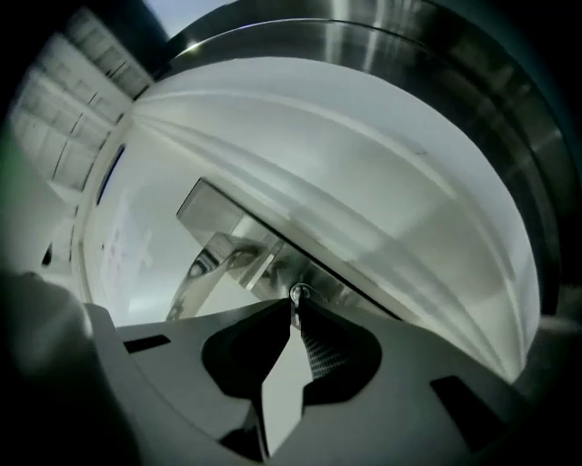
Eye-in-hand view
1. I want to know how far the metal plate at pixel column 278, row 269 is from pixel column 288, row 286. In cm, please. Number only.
2.0
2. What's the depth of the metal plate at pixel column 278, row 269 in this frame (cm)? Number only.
13.7
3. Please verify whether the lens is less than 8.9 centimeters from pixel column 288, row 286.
Nope
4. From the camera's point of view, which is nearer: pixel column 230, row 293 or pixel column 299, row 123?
pixel column 299, row 123
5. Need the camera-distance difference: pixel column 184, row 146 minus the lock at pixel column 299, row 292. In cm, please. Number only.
3.4
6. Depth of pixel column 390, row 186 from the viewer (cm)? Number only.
10.0
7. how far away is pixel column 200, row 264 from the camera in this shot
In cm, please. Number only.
8.2
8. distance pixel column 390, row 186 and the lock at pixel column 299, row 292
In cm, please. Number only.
12.9
